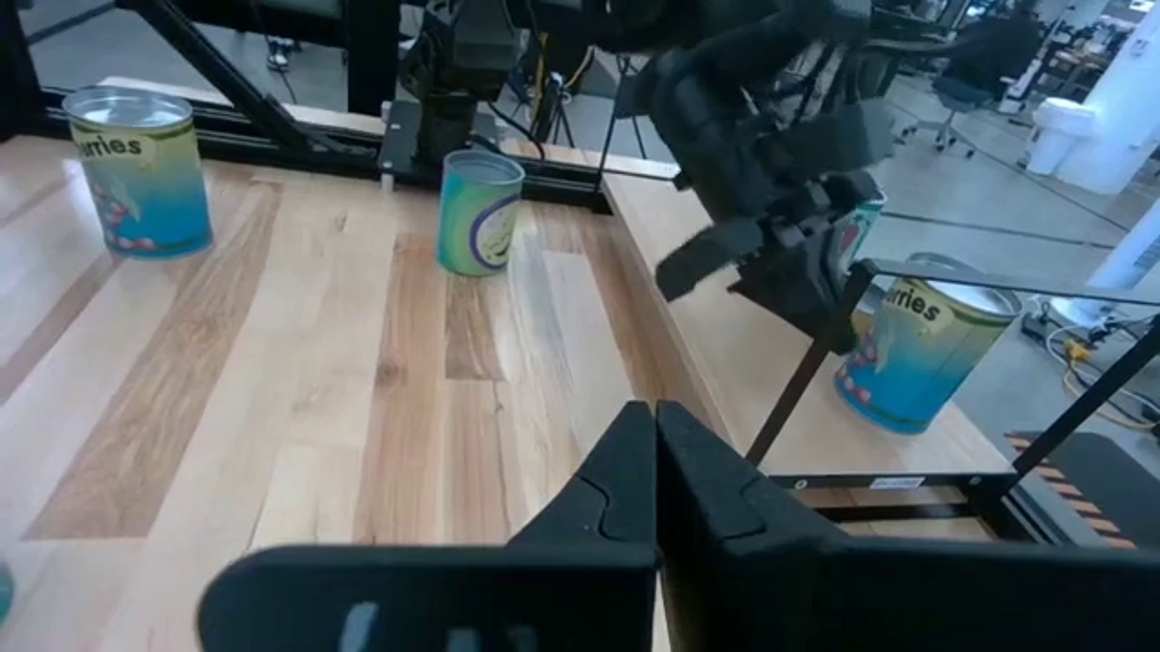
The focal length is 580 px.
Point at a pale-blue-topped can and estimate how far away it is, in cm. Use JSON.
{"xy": [481, 172], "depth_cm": 47.4}
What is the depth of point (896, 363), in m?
0.37
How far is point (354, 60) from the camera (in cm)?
93.4
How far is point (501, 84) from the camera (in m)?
0.56
